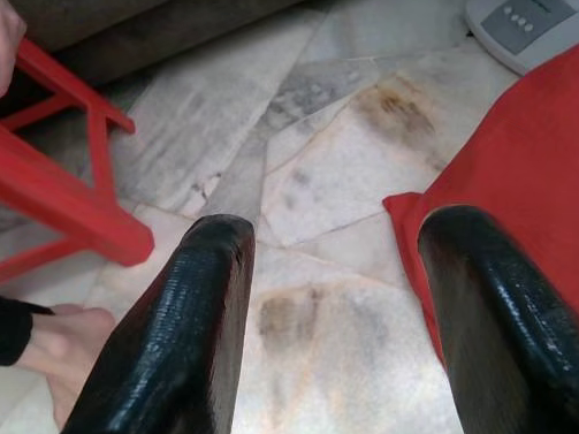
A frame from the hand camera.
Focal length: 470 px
The depth of the pillow near (557, 170) is 450 mm.
Looking through the camera, the point at (563, 190) is about 445 mm away.
The estimated depth of the point at (65, 274) from the camera is 878 mm.
The distance from the point at (397, 220) to the pillow near (557, 170) is 298 mm.
